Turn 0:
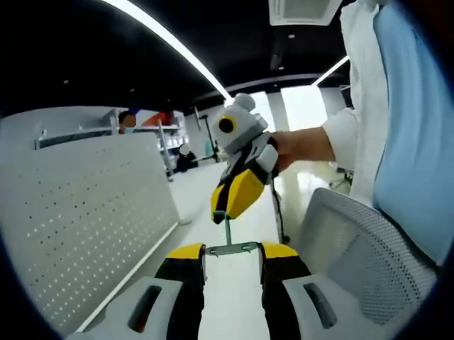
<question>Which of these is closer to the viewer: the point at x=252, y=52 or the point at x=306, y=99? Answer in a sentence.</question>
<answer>That would be the point at x=252, y=52.</answer>
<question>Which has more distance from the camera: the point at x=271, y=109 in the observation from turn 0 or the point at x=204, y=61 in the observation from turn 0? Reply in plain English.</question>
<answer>The point at x=271, y=109 in the observation from turn 0, by depth.</answer>
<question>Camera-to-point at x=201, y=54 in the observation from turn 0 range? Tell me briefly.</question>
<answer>2.43 m from the camera.</answer>
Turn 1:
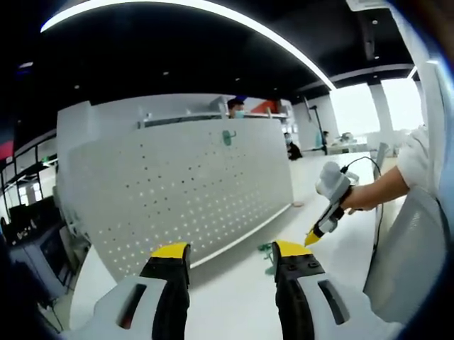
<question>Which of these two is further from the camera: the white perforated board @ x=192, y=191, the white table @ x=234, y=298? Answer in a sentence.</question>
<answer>The white perforated board is deeper.</answer>
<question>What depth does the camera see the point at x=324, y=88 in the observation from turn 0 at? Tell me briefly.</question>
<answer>4.39 m, roughly.</answer>
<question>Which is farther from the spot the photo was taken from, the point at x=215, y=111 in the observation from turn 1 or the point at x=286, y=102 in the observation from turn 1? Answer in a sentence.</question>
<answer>The point at x=286, y=102 in the observation from turn 1 is deeper.</answer>
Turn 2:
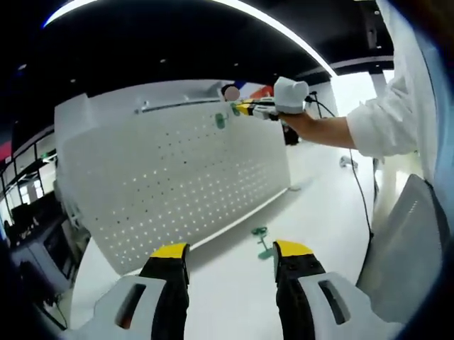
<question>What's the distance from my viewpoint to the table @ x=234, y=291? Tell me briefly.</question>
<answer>Roughly 0.22 m from the viewpoint.</answer>
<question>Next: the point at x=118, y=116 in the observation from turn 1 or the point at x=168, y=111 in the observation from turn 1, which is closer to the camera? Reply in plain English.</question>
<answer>Going with the point at x=118, y=116 in the observation from turn 1.</answer>
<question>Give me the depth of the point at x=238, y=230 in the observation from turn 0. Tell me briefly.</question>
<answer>Approximately 0.44 m.</answer>
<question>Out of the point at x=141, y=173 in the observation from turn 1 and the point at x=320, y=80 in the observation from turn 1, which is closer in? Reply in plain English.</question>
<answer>Should be the point at x=141, y=173 in the observation from turn 1.</answer>
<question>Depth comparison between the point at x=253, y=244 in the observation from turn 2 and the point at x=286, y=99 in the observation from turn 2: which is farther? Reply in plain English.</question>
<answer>The point at x=253, y=244 in the observation from turn 2, I'd say.</answer>
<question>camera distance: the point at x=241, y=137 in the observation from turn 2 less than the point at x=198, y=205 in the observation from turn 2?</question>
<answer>no</answer>
